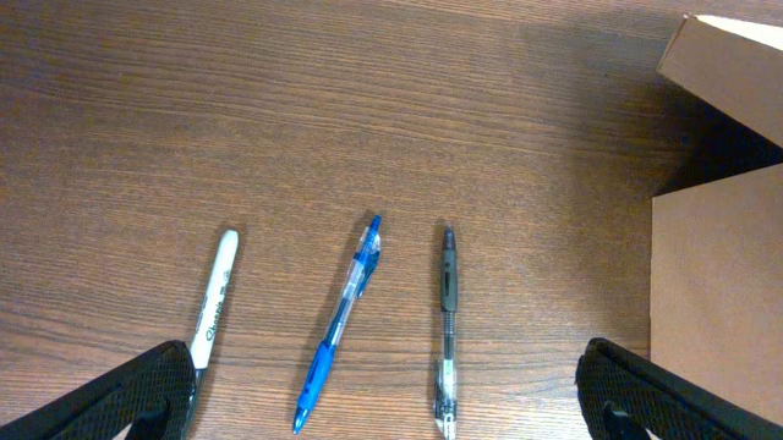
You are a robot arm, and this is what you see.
If the white marker at column 202, row 342 were moved to the other side of the blue pen at column 368, row 251, which way would it travel in the picture, left or right?
right
Counting pixel rows from the top of the image, which of the blue pen at column 368, row 251 or the white marker at column 202, row 342 has the higher row index?
the white marker
Which way should the wrist shift in the image, right or left, to go from hovering above the white marker at column 202, row 342 to hovering above the blue pen at column 368, row 251?
right
In a NumPy image array indexed as img[row, col] with row 0 at the top, is the row index of the blue pen at column 368, row 251 larger than that of the white marker at column 202, row 342?
no
